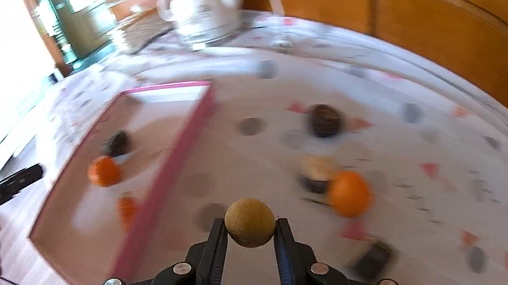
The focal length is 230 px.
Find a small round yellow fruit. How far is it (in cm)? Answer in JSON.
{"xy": [249, 220], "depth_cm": 10.5}
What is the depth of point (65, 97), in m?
0.52
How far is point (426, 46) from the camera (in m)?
0.27
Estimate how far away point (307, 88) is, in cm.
30.2
